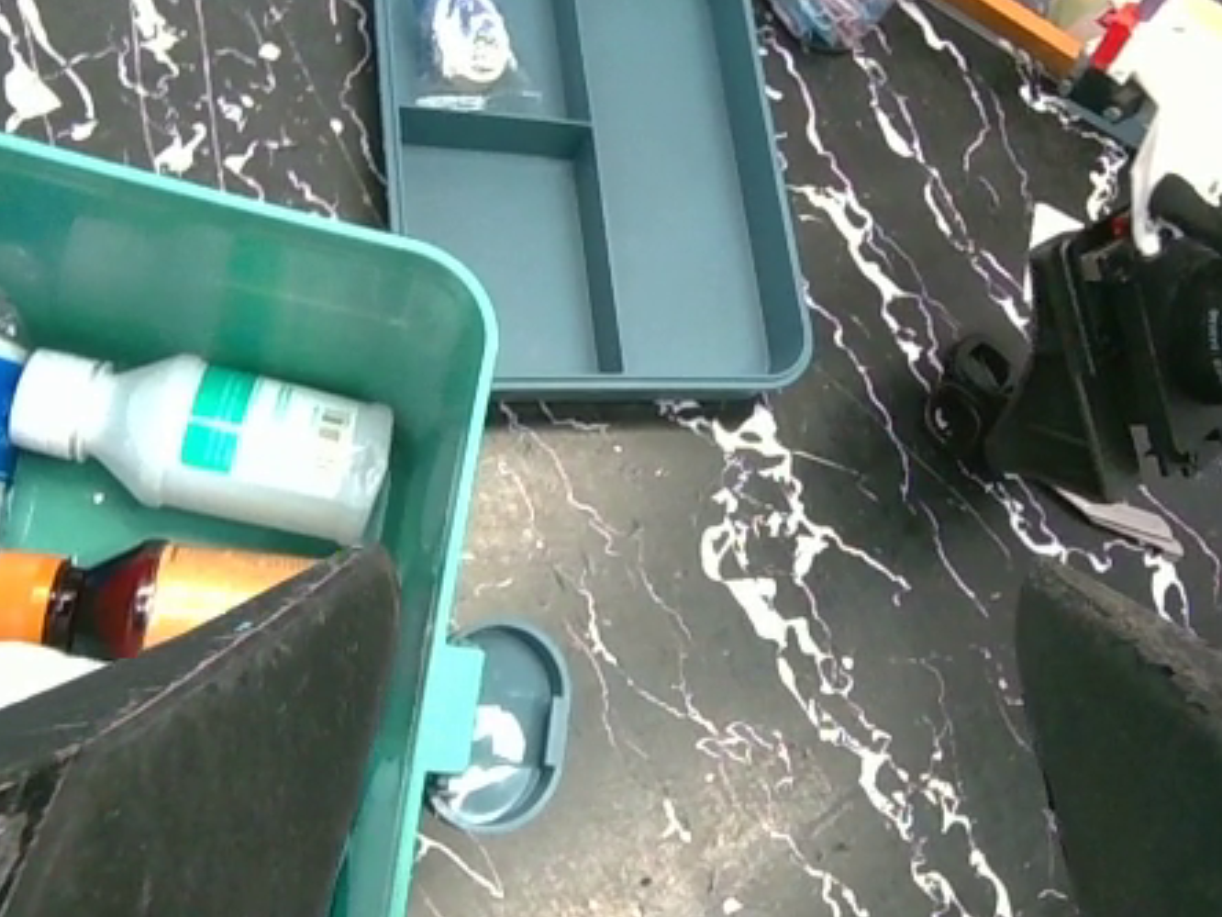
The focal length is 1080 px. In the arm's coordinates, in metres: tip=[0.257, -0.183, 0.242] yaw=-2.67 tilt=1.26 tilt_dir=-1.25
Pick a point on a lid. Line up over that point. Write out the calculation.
Lid: at (507, 780)
Going straight down, the gripper lands at: (486, 690)
Error right in the picture ≈ 0.007 m
Error up in the picture ≈ -0.021 m
Picture right, in the arm's axes = (cos(yaw), sin(yaw)) = (cos(-2.67), sin(-2.67)) = (-0.891, -0.454)
Picture up, in the arm's axes = (-sin(yaw), cos(yaw)) = (0.454, -0.891)
Move = error right × picture right + error up × picture up = 0.007 × (-0.891, -0.454) + (-0.021) × (0.454, -0.891) = (-0.016, 0.016) m
Goal = tip + move = (0.257, -0.183) + (-0.016, 0.016) = (0.241, -0.167) m
Distance to move = √((-0.016)² + 0.016²) = 0.023 m
Already lined up (within 0.02 m)? 0.023 ≥ 0.02, so no
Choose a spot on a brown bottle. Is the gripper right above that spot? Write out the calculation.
Brown bottle: at (111, 609)
Going straight down, the gripper lands at: (486, 690)
Error right in the picture ≈ -0.086 m
Error up in the picture ≈ 0.023 m
Picture right, in the arm's axes = (cos(yaw), sin(yaw)) = (cos(-2.67), sin(-2.67)) = (-0.891, -0.454)
Picture up, in the arm's axes = (-sin(yaw), cos(yaw)) = (0.454, -0.891)
Move = error right × picture right + error up × picture up = -0.086 × (-0.891, -0.454) + 0.023 × (0.454, -0.891) = (0.087, 0.019) m
Goal = tip + move = (0.257, -0.183) + (0.087, 0.019) = (0.344, -0.164) m
Distance to move = √(0.087² + 0.019²) = 0.089 m
Lined up (within 0.02 m)? 0.089 ≥ 0.02, so no
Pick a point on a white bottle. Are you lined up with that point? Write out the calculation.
White bottle: at (210, 439)
Going straight down, the gripper lands at: (486, 690)
Error right in the picture ≈ -0.070 m
Error up in the picture ≈ 0.072 m
Picture right, in the arm's axes = (cos(yaw), sin(yaw)) = (cos(-2.67), sin(-2.67)) = (-0.891, -0.454)
Picture up, in the arm's axes = (-sin(yaw), cos(yaw)) = (0.454, -0.891)
Move = error right × picture right + error up × picture up = -0.070 × (-0.891, -0.454) + 0.072 × (0.454, -0.891) = (0.095, -0.032) m
Goal = tip + move = (0.257, -0.183) + (0.095, -0.032) = (0.352, -0.215) m
Distance to move = √(0.095² + (-0.032)²) = 0.100 m
Lined up (within 0.02 m)? 0.100 ≥ 0.02, so no
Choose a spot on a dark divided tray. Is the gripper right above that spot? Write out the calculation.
Dark divided tray: at (617, 216)
Going straight down, the gripper lands at: (486, 690)
Error right in the picture ≈ 0.060 m
Error up in the picture ≈ 0.201 m
Picture right, in the arm's axes = (cos(yaw), sin(yaw)) = (cos(-2.67), sin(-2.67)) = (-0.891, -0.454)
Picture up, in the arm's axes = (-sin(yaw), cos(yaw)) = (0.454, -0.891)
Move = error right × picture right + error up × picture up = 0.060 × (-0.891, -0.454) + 0.201 × (0.454, -0.891) = (0.038, -0.206) m
Goal = tip + move = (0.257, -0.183) + (0.038, -0.206) = (0.295, -0.389) m
Distance to move = √(0.038² + (-0.206)²) = 0.209 m
Lined up (within 0.02 m)? 0.209 ≥ 0.02, so no
